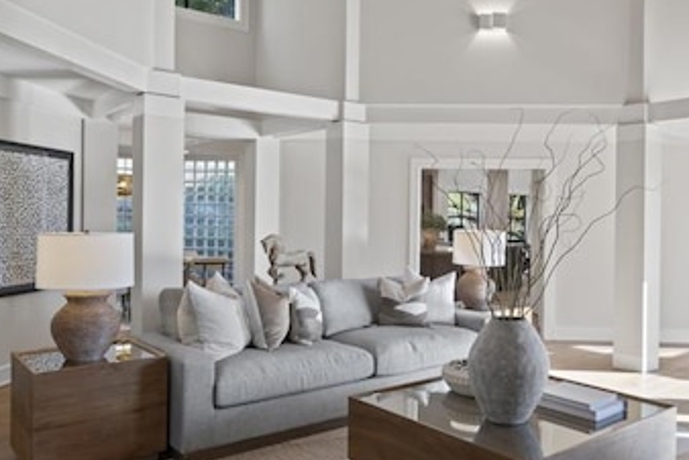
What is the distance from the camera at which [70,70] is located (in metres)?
4.59

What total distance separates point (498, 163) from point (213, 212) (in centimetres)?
406

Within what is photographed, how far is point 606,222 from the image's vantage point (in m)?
6.75

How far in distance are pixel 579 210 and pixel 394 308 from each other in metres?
2.83

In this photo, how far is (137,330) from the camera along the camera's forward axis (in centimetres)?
497

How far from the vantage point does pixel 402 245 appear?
697 cm

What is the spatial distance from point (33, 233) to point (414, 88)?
3.60 m

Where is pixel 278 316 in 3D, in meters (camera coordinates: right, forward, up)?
(-0.40, 4.22, -0.55)

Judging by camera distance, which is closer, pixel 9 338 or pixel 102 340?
pixel 102 340

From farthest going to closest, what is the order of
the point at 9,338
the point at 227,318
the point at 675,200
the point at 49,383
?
the point at 675,200, the point at 9,338, the point at 227,318, the point at 49,383

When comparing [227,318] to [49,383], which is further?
[227,318]

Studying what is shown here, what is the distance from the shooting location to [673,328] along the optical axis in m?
6.75

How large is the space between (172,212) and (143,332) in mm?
940

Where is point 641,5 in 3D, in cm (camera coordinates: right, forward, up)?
(272, 558, 206)

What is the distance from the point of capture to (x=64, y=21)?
4.27 meters

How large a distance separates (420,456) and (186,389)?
4.51 feet

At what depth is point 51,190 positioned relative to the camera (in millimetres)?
5839

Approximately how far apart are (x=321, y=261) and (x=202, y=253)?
229 centimetres

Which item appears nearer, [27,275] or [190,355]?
[190,355]

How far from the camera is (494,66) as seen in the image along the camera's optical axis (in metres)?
6.22

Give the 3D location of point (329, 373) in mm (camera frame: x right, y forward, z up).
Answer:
(-79, 4127, -907)

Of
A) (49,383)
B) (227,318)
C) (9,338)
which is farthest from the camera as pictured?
(9,338)

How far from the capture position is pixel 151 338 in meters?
4.30
